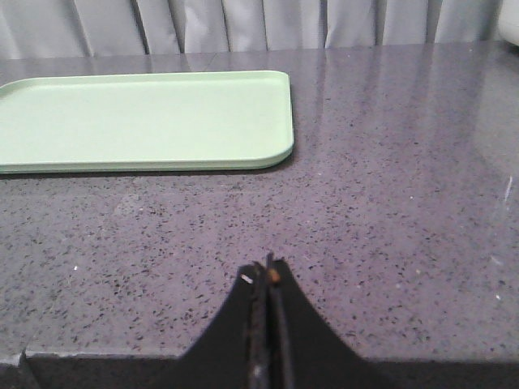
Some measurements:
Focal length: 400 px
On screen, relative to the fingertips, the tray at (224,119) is higher.
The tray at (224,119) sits 12.6 inches from the gripper's fingertips.
